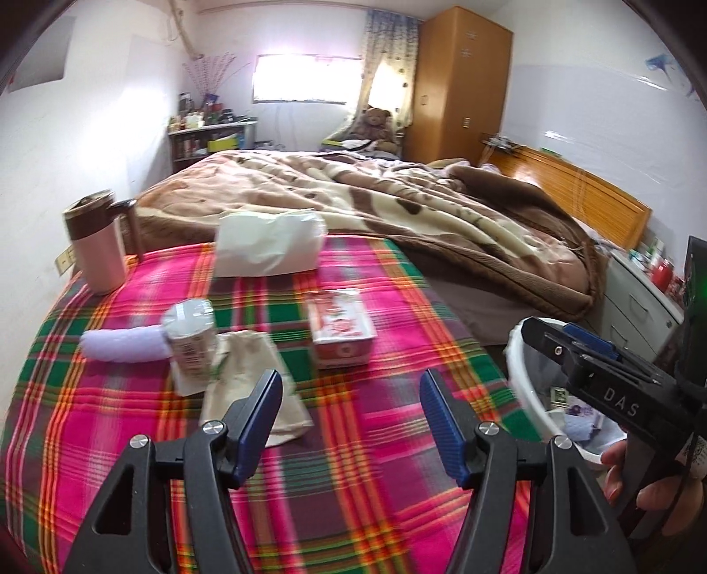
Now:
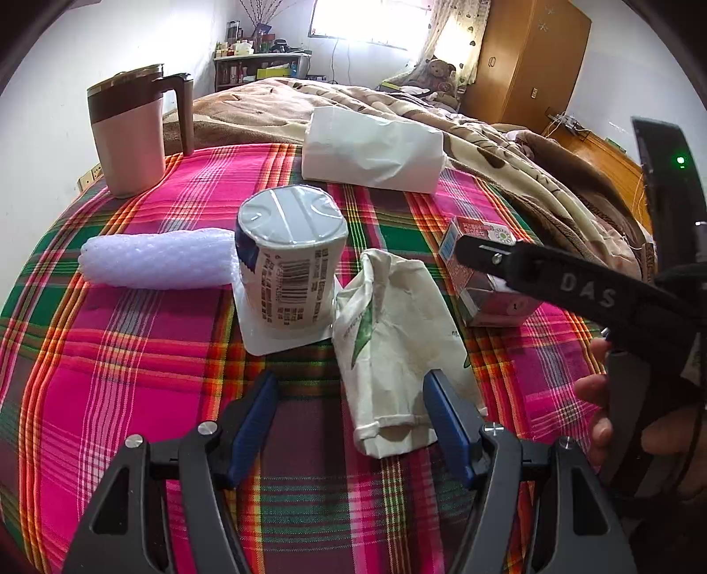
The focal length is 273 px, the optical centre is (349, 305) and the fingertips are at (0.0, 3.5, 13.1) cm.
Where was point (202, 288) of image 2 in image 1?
[155, 360]
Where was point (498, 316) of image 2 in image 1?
[334, 359]
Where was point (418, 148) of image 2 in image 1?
[294, 238]
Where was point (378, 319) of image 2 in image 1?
[241, 372]
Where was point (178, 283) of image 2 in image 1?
[141, 358]
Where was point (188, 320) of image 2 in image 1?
[148, 379]
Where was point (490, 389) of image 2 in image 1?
[329, 411]
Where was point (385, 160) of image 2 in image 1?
[270, 253]
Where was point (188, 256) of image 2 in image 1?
[145, 342]
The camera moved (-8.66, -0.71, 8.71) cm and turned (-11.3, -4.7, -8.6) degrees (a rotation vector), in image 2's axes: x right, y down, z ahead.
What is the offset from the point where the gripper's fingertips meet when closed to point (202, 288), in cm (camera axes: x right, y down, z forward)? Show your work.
Match in image 1: (155, 360)
Lens distortion: too large to triangulate
Depth ≈ 13.6 cm
Right of the camera ≈ -8.2 cm
Down from the camera ≈ -0.9 cm
From the fingertips = (right, down, depth) - fingertips = (-8.2, -0.9, 13.6) - (0.0, 3.5, 13.1) = (-8.2, -4.4, 0.5) cm
Is that point where the fingertips would close? no
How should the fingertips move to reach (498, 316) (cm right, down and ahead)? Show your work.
Match in image 1: (334, 359)
Lens distortion: too large to triangulate
Depth ≈ 14.5 cm
Right of the camera ≈ 8.8 cm
Down from the camera ≈ 0.7 cm
From the fingertips = (right, down, depth) - fingertips = (8.8, 0.7, 14.5) - (0.0, 3.5, 13.1) = (8.8, -2.8, 1.4) cm
Is that point where the fingertips would close? no
